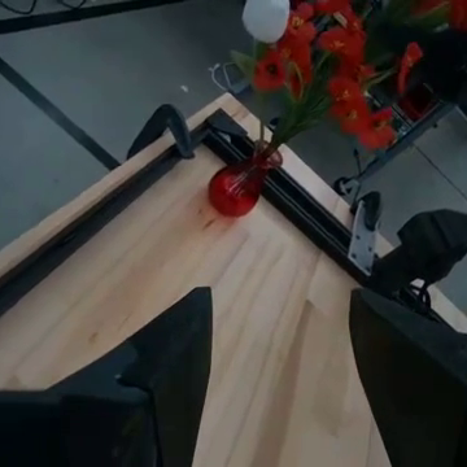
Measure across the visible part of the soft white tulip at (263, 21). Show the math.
Physical size ≈ 3.4 cm
Opposite edges: (243, 21), (287, 21)
Apparent size = 287 − 243 = 44 px
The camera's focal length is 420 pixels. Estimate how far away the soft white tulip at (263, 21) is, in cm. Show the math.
Distance from the camera = focal length × physical size ÷ apparent size = 420 × 3.4 ÷ 44 = 32.5 cm
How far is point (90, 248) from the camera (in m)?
0.409
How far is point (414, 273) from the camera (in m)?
0.642
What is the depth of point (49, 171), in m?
1.511
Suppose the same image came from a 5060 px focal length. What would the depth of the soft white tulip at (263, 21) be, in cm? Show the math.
Distance from the camera = focal length × physical size ÷ apparent size = 5060 × 3.4 ÷ 44 = 391.0 cm
